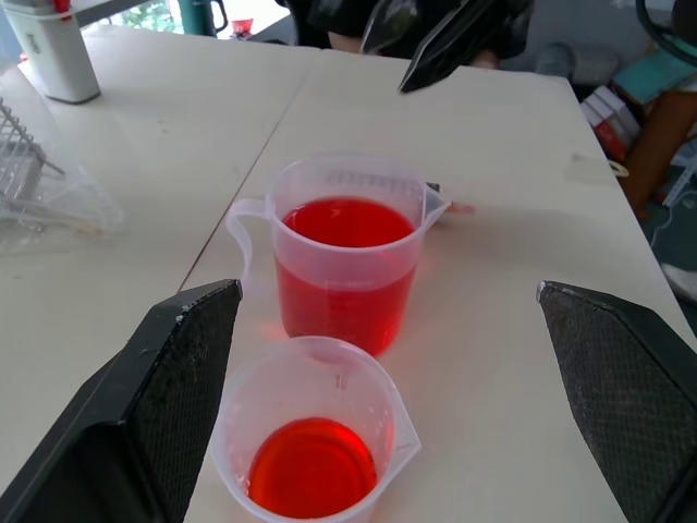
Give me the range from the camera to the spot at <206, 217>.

Approx. 0.370m

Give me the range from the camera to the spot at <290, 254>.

Approx. 0.228m

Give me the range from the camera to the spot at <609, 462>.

Approx. 0.074m

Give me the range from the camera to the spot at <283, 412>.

Approx. 0.222m

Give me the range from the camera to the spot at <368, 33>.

Approx. 0.256m

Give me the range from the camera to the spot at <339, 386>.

Approx. 0.213m

